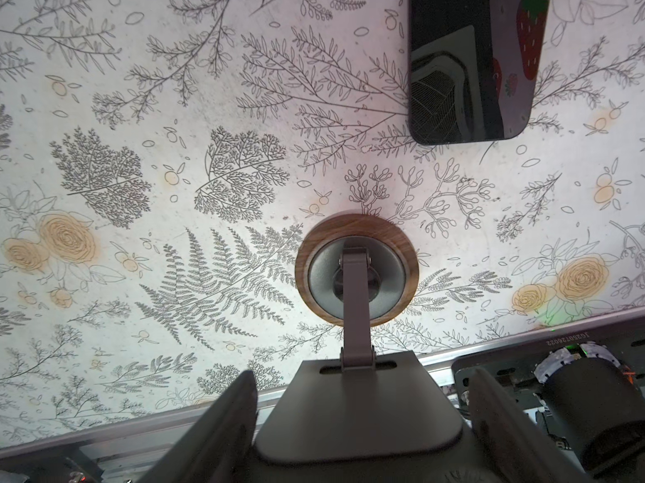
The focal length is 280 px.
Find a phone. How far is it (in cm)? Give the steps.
Pixel: (478, 27)
Edges: (410, 64), (538, 64)
Span in the image = 538 - 410 = 128 px
Real span ≈ 7.0 cm
Depth = focal length * real span / span in the image = 280 * 7.0 / 128 = 15.3 cm
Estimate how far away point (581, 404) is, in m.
0.208
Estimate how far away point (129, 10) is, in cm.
15.0
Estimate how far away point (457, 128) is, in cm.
16.7
